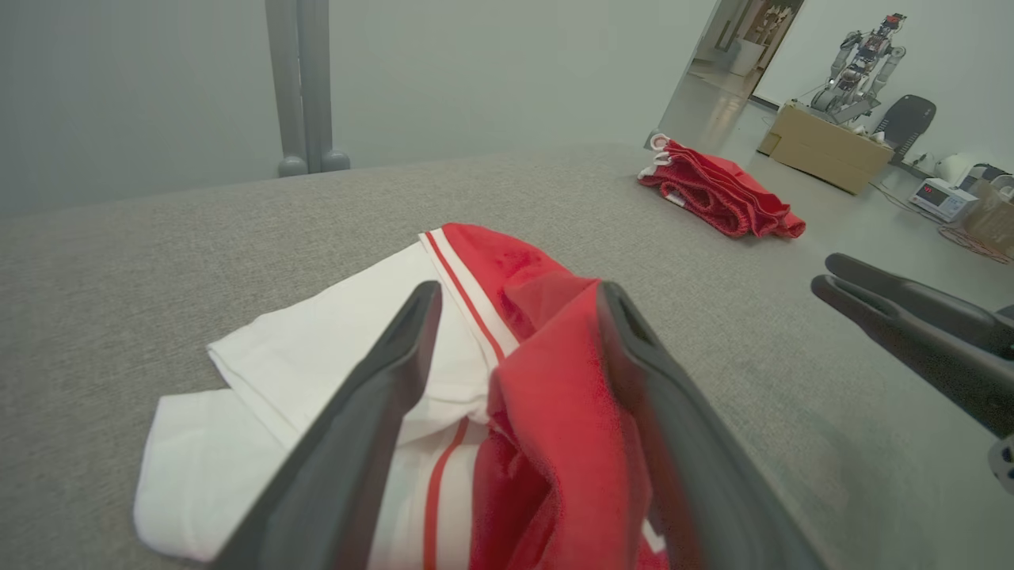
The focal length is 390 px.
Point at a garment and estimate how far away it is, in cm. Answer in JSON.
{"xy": [699, 180], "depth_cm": 40.2}
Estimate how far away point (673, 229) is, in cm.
37.4
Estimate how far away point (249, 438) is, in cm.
14.2
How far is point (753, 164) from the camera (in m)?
2.102
